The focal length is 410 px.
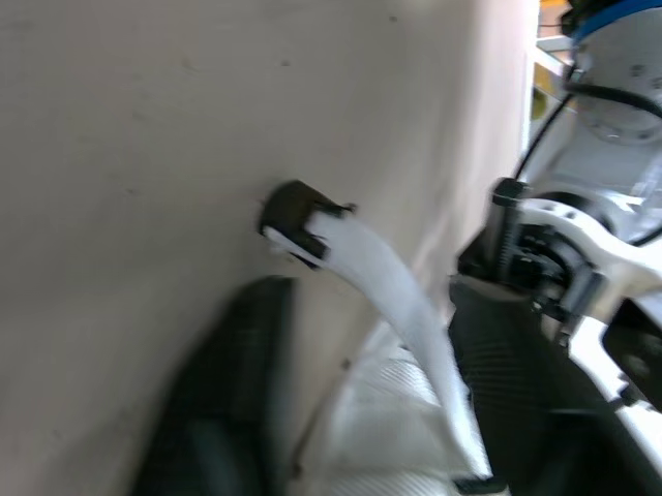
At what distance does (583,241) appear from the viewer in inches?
7.56

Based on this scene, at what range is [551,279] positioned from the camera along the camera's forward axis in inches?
7.76

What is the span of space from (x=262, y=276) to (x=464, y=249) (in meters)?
0.132

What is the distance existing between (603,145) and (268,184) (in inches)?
7.87

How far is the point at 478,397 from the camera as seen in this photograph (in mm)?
81

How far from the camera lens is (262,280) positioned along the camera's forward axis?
0.099m

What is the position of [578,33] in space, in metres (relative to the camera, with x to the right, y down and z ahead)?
(0.135, -0.117, 0.218)

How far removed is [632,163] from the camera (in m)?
0.203

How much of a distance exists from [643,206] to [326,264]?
19.0 centimetres

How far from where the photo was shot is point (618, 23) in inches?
7.89

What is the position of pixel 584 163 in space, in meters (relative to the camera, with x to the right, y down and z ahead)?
(0.138, -0.046, 0.217)

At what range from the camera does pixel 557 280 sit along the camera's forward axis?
19.6 centimetres

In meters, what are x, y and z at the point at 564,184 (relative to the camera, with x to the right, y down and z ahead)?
(0.128, -0.035, 0.220)

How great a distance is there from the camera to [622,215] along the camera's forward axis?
0.654 feet

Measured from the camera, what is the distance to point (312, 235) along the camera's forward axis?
9.8cm
